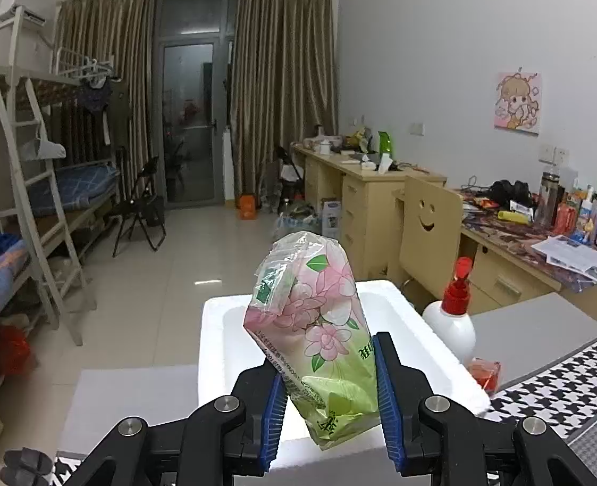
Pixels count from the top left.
Quick one: depth of the floral tissue pack at (318, 328) in cm?
Answer:
approximately 10.0 centimetres
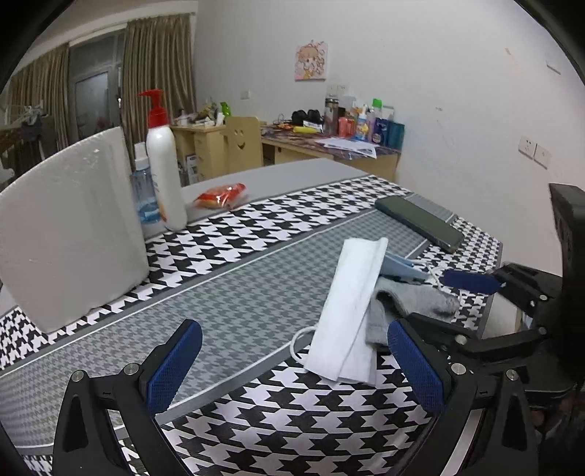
Quick one: depth of the red packet at (221, 194) in cm?
Answer:
approximately 33.7 centimetres
